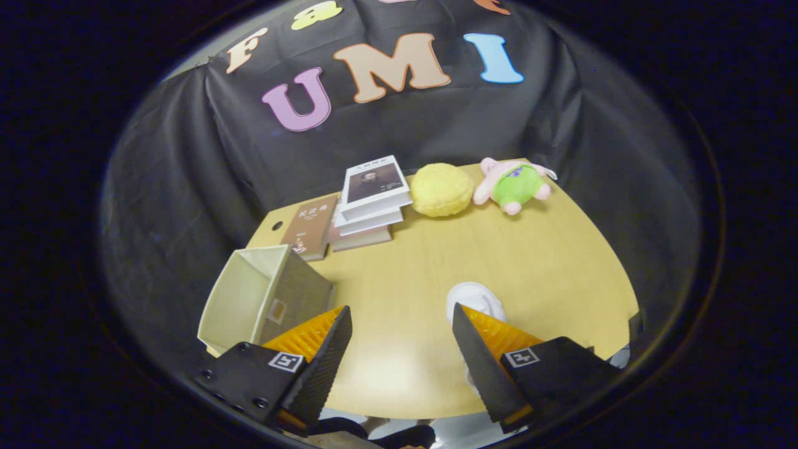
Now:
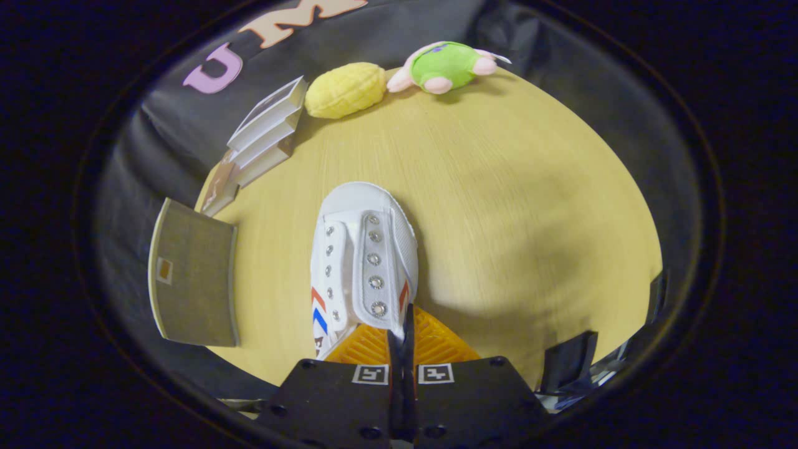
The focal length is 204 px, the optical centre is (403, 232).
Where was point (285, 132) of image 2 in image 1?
[395, 219]
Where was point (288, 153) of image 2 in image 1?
[391, 236]
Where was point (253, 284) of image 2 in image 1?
[356, 336]
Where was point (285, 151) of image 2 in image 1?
[390, 234]
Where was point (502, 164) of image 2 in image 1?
[546, 270]
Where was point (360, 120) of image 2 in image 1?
[453, 223]
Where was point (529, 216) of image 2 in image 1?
[559, 299]
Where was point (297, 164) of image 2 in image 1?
[401, 249]
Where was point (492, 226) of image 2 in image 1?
[540, 305]
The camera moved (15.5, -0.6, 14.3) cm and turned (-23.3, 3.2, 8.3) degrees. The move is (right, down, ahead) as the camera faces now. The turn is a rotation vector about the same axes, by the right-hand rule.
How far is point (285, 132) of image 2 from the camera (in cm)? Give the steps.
In image 1: (395, 219)
Lens distortion: too large to triangulate
Depth by eye ≈ 29.4 cm
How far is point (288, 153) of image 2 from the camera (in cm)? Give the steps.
In image 1: (391, 236)
Lens distortion: too large to triangulate
Depth by eye ≈ 33.0 cm
